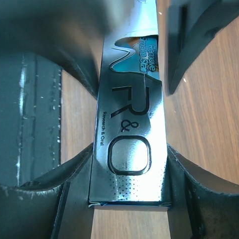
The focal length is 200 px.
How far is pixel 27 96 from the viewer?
1.119 feet

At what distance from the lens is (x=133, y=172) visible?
4.39 inches

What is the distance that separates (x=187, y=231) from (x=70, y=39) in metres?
0.114

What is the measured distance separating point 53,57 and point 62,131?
9.15 inches

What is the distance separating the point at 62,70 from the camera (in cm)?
36.0

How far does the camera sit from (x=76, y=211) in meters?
0.084

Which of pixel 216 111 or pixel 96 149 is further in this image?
pixel 216 111

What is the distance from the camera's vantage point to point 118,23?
167 mm

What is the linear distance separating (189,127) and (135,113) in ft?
0.816

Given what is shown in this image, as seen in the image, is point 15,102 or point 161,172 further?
point 15,102

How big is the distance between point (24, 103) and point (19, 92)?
0.069 ft

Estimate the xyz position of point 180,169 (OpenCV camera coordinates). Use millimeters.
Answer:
(28, 23, 88)

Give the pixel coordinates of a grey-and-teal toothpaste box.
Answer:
(131,139)

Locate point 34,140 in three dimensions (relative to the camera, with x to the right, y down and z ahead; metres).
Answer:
(-0.138, 0.034, 0.326)

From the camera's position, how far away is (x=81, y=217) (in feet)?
0.303

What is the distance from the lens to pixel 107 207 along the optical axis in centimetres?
11.0

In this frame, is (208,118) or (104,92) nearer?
(104,92)

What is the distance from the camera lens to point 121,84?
5.50 inches
